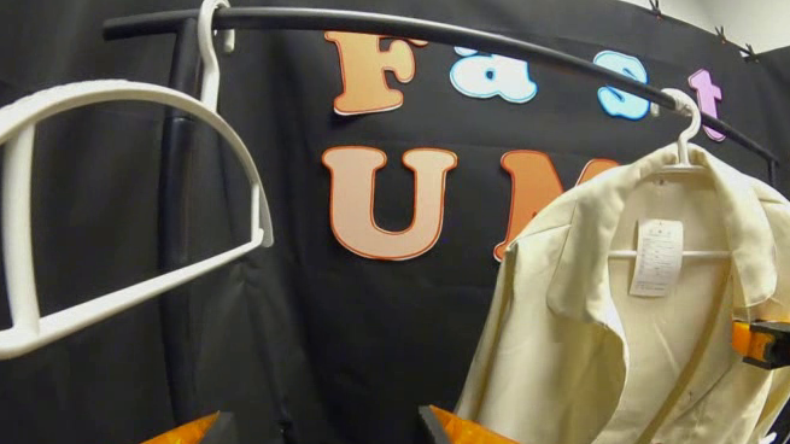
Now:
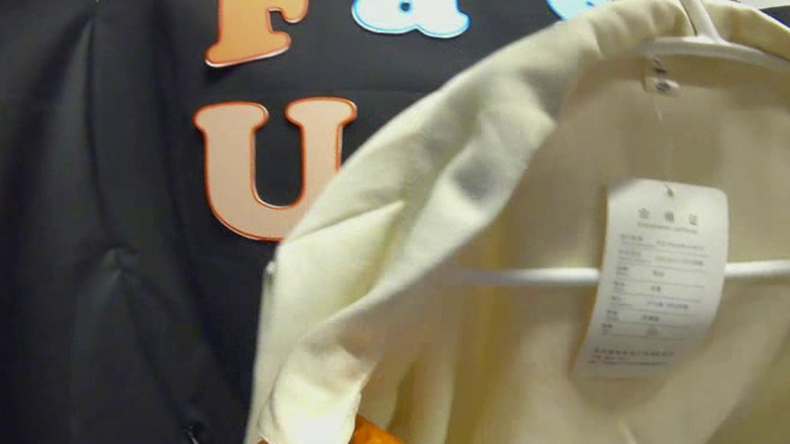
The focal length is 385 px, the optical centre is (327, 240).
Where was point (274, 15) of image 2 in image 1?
[388, 73]
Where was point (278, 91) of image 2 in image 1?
[393, 139]
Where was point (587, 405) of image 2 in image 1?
[642, 310]
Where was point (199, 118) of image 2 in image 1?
[326, 157]
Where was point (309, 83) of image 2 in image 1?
[418, 135]
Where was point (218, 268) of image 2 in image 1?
[332, 282]
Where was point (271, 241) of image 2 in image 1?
[383, 260]
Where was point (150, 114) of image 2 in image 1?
[272, 147]
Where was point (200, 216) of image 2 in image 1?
[318, 239]
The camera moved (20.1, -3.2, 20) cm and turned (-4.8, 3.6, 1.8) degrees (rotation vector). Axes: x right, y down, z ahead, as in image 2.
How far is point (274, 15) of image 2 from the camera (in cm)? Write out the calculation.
Same point in image 1: (388, 73)
Lens distortion: too large to triangulate
Estimated depth ≈ 69.5 cm
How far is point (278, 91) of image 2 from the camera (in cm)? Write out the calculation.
Same point in image 1: (393, 139)
Lens distortion: too large to triangulate
Estimated depth ≈ 71.5 cm
